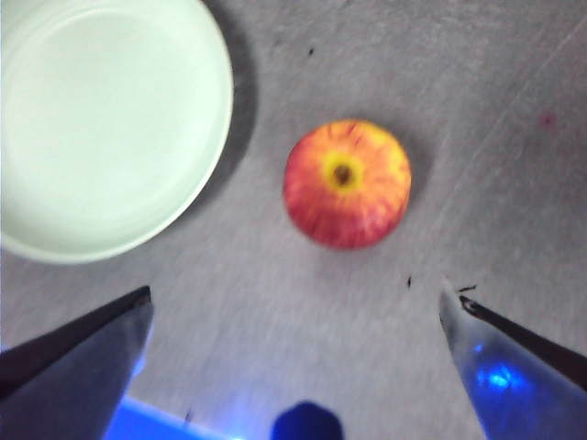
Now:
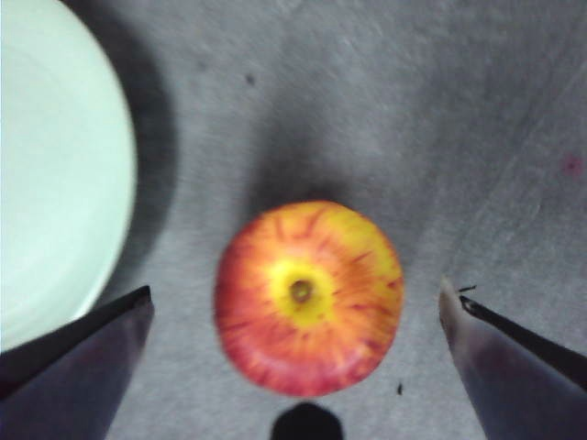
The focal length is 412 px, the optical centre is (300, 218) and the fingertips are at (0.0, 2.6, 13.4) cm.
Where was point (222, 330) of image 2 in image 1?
[288, 196]
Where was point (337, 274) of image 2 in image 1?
[365, 159]
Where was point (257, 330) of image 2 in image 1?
[312, 194]
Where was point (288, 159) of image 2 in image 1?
[335, 108]
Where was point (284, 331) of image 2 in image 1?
[329, 196]
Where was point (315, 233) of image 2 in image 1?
[353, 133]
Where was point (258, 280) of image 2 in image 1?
[314, 163]
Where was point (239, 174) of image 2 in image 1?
[300, 118]
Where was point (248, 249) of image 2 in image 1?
[308, 145]
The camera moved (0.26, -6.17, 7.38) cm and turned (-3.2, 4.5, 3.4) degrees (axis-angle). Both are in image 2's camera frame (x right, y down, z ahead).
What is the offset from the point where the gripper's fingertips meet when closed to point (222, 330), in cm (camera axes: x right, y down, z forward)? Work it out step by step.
Match in image 1: (288, 196)
Lens distortion: small
Without the rotation = (288, 196) rotated by (3.2, -4.5, -3.4) degrees = (253, 174)
Shift in y = 174 − 330 = -156 px
Pixels from centre = 174 − 218 = -44 px
Depth = (focal length × move down − pixels from centre × move ahead) ÷ shift = (412 × (-6.17) − (-44) × 7.38) ÷ (-156) = (-2542.04 − (-324.72)) ÷ (-156) = -2217.32 ÷ (-156) = 14.2 cm
Right of the camera = (x − centre x) × depth ÷ focal length = (222 − 300) × 14.2 ÷ 412 = -2.7 cm
Down from the camera = (y − centre y) × depth ÷ focal length = (330 − 218) × 14.2 ÷ 412 = 3.9 cm
From the fingertips = (right, down, depth) − fingertips = (-2.7, 3.9, 14.2) − (0.0, 2.6, 13.4) = (-2.7, 1.3, 0.8) cm
Would closing now pinch that exact spot? maybe
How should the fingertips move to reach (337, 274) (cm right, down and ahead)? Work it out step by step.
Match in image 1: (365, 159)
Lens distortion: small
Without the rotation = (365, 159) rotated by (3.2, -4.5, -3.4) degrees = (328, 133)
Shift in y = 133 − 274 = -141 px
Pixels from centre = 133 − 218 = -85 px
Depth = (focal length × move down − pixels from centre × move ahead) ÷ shift = (412 × (-6.17) − (-85) × 7.38) ÷ (-141) = (-2542.04 − (-627.3)) ÷ (-141) = -1914.74 ÷ (-141) = 13.6 cm
Right of the camera = (x − centre x) × depth ÷ focal length = (337 − 300) × 13.6 ÷ 412 = 1.2 cm
Down from the camera = (y − centre y) × depth ÷ focal length = (274 − 218) × 13.6 ÷ 412 = 1.8 cm
From the fingertips = (right, down, depth) − fingertips = (1.2, 1.8, 13.6) − (0.0, 2.6, 13.4) = (1.2, -0.8, 0.2) cm
Would closing now pinch that exact spot? yes
